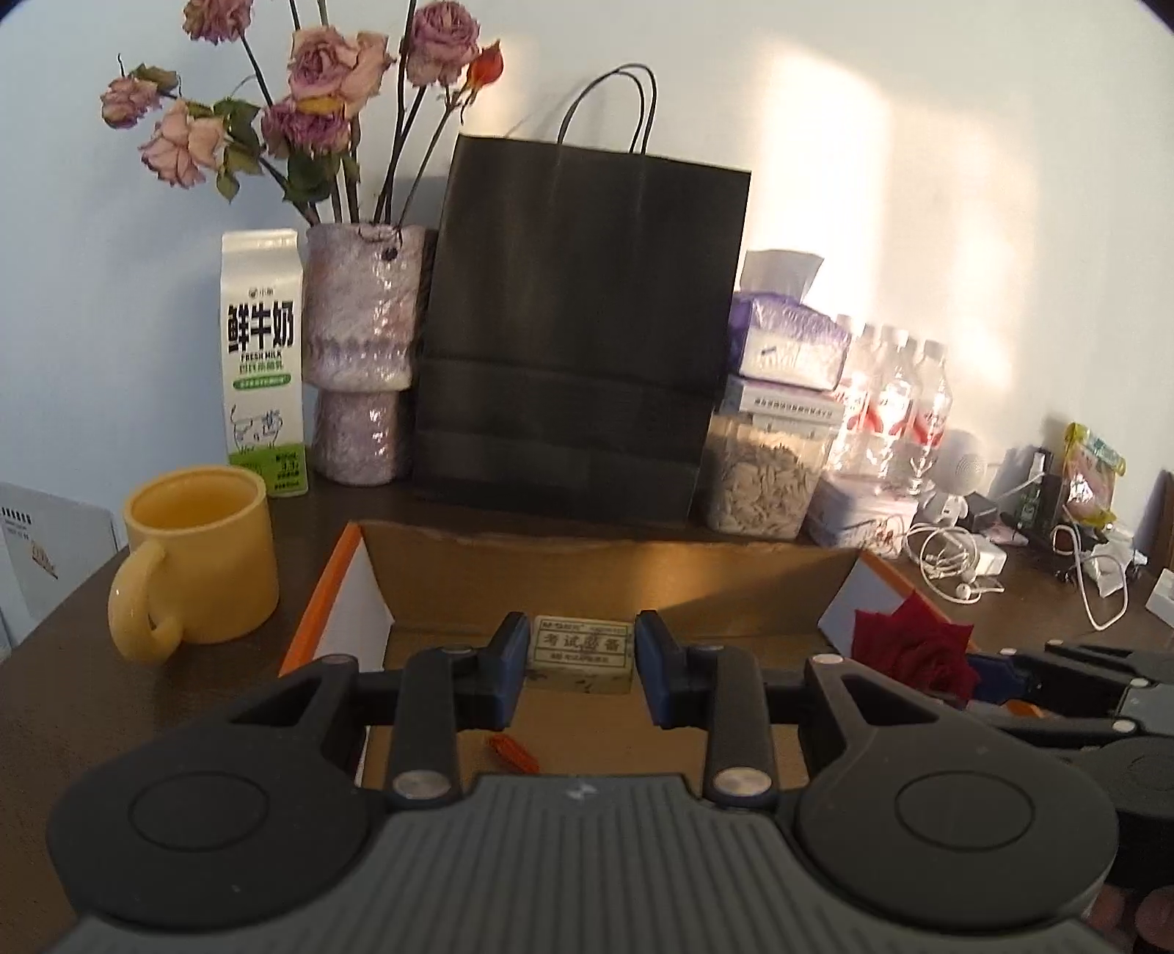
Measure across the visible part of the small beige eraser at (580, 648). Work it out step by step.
Physical span ~ 1.9 cm
Opposite edges: (578, 691), (583, 618)
Apparent span = sqrt((583 - 578)**2 + (691 - 618)**2) = 73 px
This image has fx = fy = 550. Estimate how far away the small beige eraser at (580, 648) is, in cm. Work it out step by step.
Distance from the camera = focal length * physical span / apparent span = 550 * 1.9 / 73 = 14.3 cm
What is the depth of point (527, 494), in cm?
49.2
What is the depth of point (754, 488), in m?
0.487
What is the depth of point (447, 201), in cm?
40.4
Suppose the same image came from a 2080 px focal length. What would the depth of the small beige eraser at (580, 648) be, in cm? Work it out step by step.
Distance from the camera = focal length * physical span / apparent span = 2080 * 1.9 / 73 = 54.1 cm
